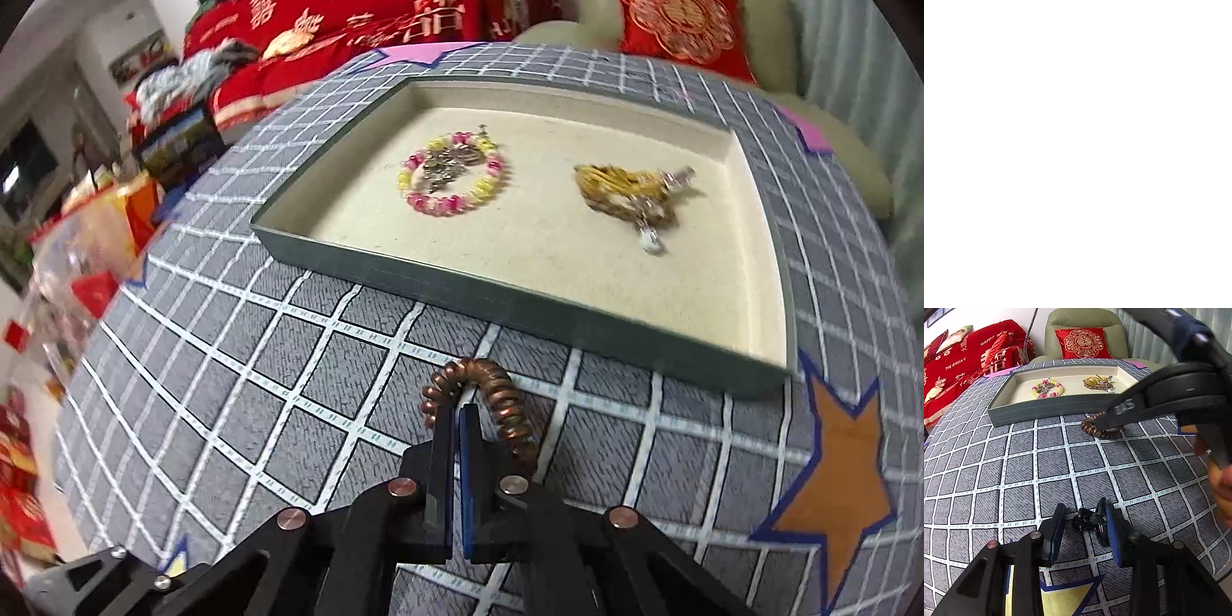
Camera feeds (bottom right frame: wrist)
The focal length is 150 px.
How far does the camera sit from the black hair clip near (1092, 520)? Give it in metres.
0.108 m
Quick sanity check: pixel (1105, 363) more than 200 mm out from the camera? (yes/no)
yes
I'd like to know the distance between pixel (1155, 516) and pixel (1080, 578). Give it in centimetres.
9.1 cm
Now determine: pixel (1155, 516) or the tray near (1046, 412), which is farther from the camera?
the tray near (1046, 412)
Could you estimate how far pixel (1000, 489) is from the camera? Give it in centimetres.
14.1 cm
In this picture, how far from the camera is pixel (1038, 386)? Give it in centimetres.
26.7 cm
